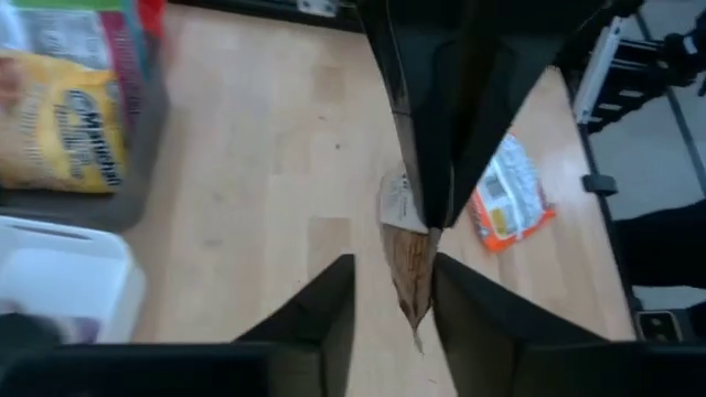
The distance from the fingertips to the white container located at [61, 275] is 35.6 cm.
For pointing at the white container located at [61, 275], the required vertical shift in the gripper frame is down.
